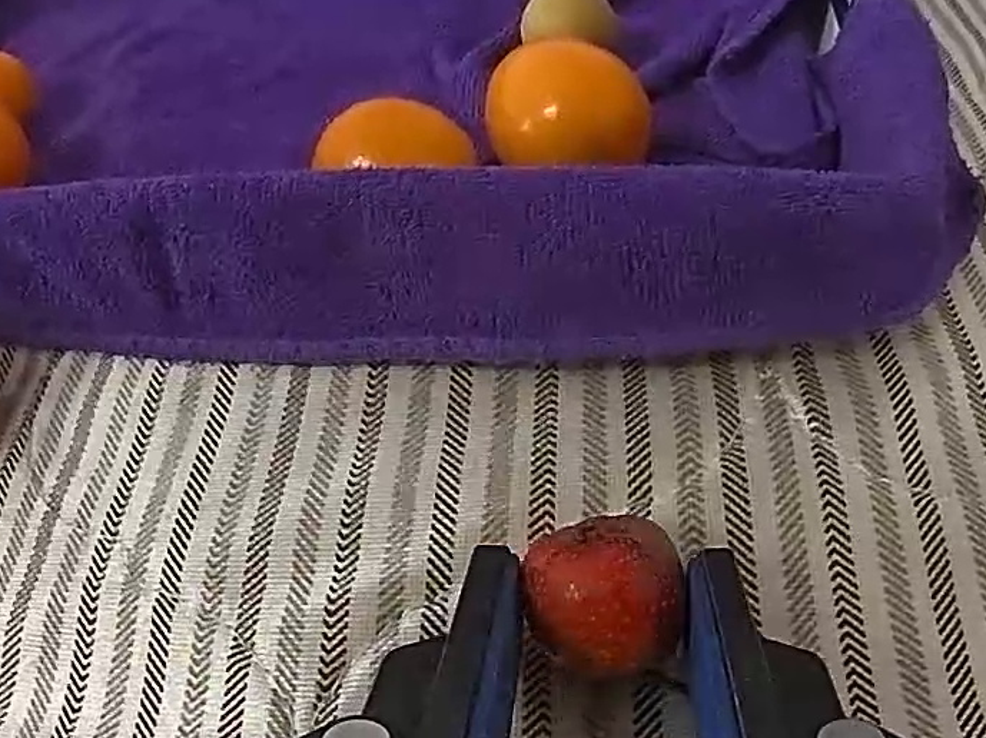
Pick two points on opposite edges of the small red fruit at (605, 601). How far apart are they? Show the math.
True size ≈ 2.1 cm
Opposite edges: (593, 518), (616, 677)
Size in pixels = √((616 − 593)² + (677 − 518)²) = 161 px
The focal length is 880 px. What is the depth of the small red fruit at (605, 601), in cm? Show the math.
Distance = focal length × true size / size in pixels = 880 × 2.1 / 161 = 11.5 cm
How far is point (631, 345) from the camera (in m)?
0.153
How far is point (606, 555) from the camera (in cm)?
11.0
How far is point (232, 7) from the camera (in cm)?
26.0
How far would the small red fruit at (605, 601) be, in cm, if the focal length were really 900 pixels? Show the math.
Distance = focal length × true size / size in pixels = 900 × 2.1 / 161 = 11.7 cm
